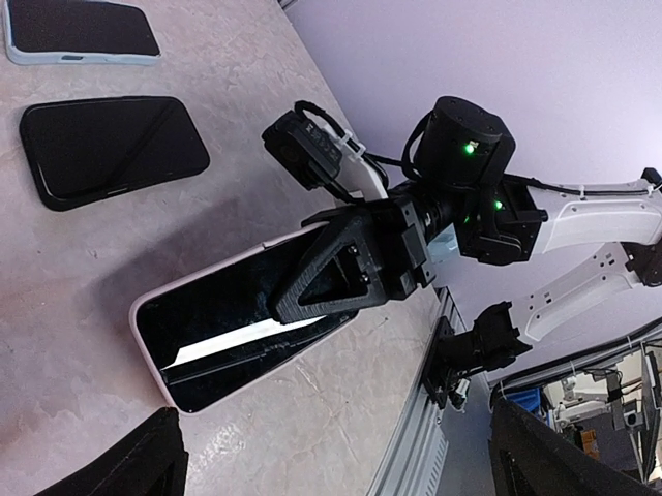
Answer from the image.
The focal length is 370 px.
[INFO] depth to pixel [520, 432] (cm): 8
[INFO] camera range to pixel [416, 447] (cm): 40
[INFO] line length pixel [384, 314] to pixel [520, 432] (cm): 40
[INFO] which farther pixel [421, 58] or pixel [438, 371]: pixel [421, 58]
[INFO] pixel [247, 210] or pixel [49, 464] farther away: pixel [247, 210]
